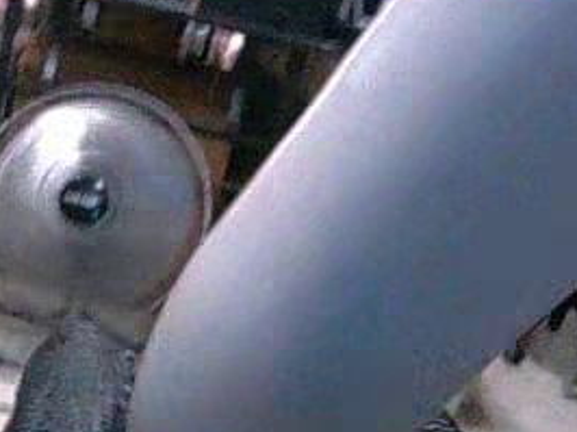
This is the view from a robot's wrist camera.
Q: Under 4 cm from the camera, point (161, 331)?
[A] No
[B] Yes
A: [A]
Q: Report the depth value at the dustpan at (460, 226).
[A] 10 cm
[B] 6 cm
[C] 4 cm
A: [B]
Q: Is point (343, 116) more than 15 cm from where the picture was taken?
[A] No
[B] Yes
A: [A]
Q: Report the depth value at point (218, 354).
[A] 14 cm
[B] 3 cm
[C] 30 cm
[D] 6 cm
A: [D]
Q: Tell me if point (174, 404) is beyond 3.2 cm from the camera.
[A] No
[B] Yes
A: [B]
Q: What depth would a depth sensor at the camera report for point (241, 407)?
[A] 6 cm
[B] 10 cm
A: [A]
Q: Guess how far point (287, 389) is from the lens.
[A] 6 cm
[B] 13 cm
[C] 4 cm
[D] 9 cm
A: [A]
